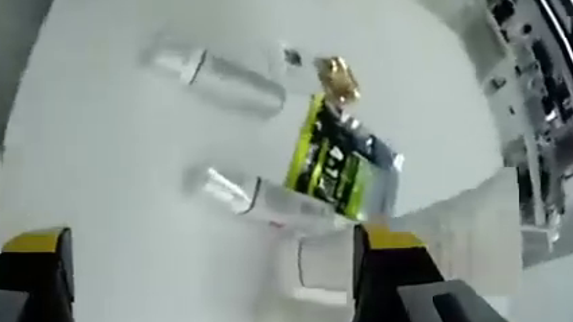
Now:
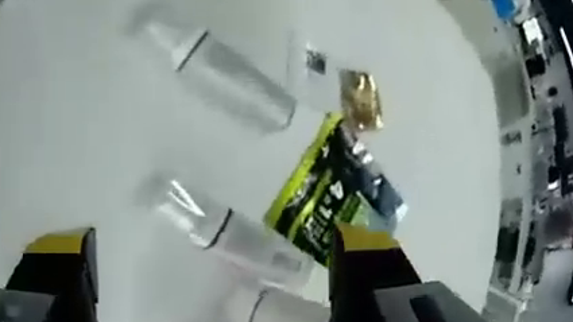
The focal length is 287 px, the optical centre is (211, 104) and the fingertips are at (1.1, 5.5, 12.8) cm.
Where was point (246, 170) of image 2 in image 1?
[259, 148]
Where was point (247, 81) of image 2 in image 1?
[243, 82]
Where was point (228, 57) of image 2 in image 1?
[226, 65]
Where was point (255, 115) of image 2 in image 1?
[255, 107]
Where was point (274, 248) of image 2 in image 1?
[300, 199]
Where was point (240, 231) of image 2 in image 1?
[270, 193]
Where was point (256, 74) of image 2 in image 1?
[250, 74]
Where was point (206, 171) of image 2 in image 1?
[230, 156]
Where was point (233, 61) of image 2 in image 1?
[230, 68]
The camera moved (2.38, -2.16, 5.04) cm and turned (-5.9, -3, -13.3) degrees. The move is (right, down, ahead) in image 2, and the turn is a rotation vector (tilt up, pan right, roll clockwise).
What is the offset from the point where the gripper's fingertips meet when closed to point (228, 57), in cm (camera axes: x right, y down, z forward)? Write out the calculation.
Match in image 1: (226, 65)
Lens distortion: small
With the camera's turn undone = (226, 65) rotated by (5.9, 3, 13.3) degrees = (254, 41)
Disparity in x = 254 - 228 = 26 px
Pixels from centre = 254 - 211 = 43 px
Depth = (focal length * move right - pixels from centre * move ahead) / disparity = (287 * 2.38 - 43 * 5.04) / 26 = (683.06 - 216.72) / 26 = 466.34 / 26 = 17.9 cm
Right of the camera = (x - centre x) * depth / focal length = (228 - 211) * 17.9 / 287 = 1.1 cm
Down from the camera = (y - centre y) * depth / focal length = (57 - 104) * 17.9 / 287 = -2.9 cm
Offset = (right, down, depth) - fingertips = (1.1, -2.9, 17.9) - (1.1, 5.5, 12.8) = (0.0, -8.4, 5.1) cm
Between the fingers? no
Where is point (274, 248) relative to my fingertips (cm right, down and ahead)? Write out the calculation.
Match in image 1: (300, 199)
Lens distortion: too large to triangulate
Estimated depth: about 16.2 cm
Right of the camera: about 4.0 cm
Down from the camera: about 9.1 cm
Offset = (right, down, depth) - fingertips = (4.0, 9.1, 16.2) - (1.1, 5.5, 12.8) = (2.9, 3.6, 3.4) cm
Between the fingers? no
